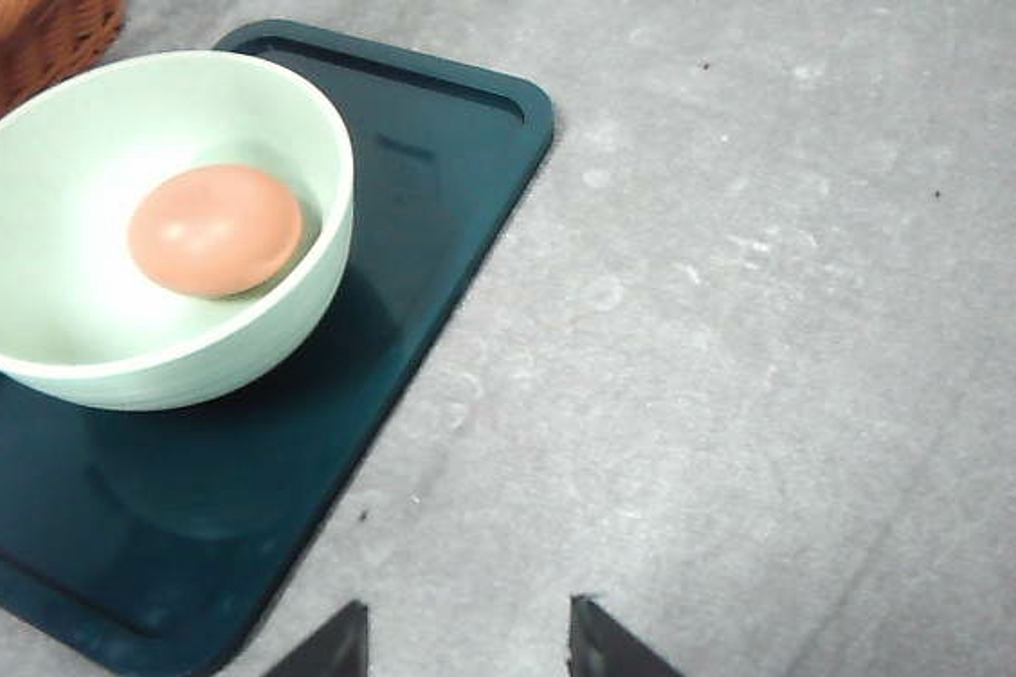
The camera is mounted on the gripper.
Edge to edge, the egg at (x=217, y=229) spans 55 millimeters.
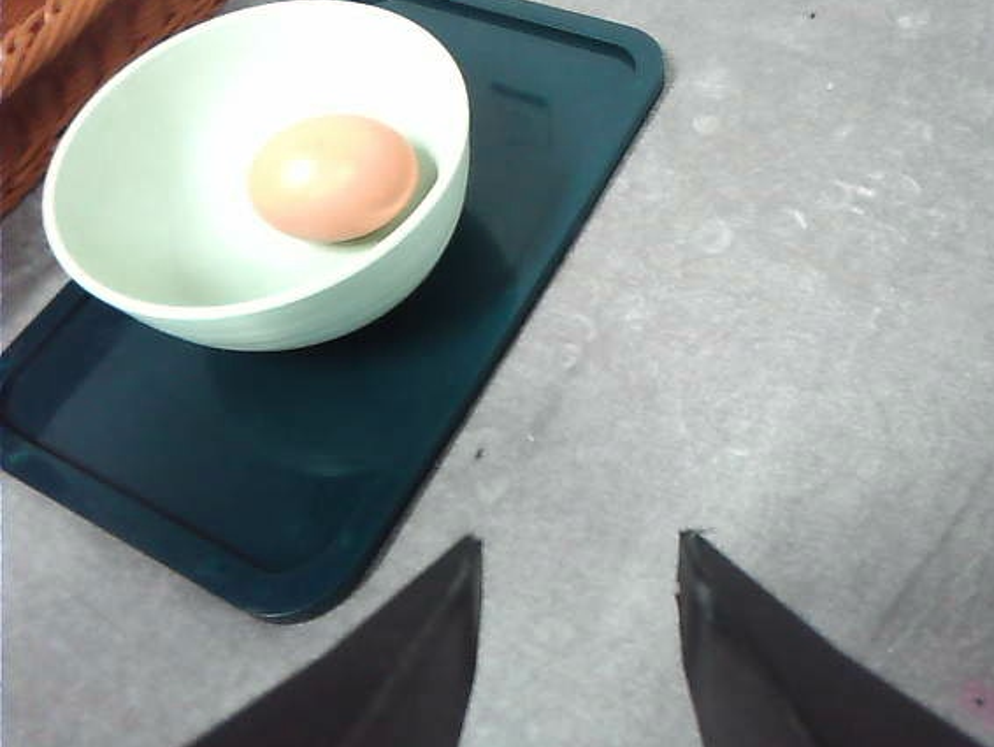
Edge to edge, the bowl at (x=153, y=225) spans 126 millimeters.
